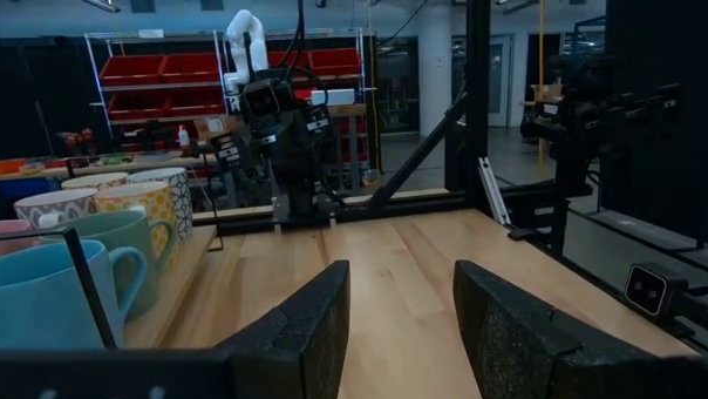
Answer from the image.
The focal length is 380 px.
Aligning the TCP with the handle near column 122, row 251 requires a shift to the left.
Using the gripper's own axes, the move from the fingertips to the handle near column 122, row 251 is 9.3 inches to the left, 3.6 inches down and 8.2 inches forward.
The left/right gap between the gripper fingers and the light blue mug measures 9.6 inches to the left.
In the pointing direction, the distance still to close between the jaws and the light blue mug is 5.0 inches.
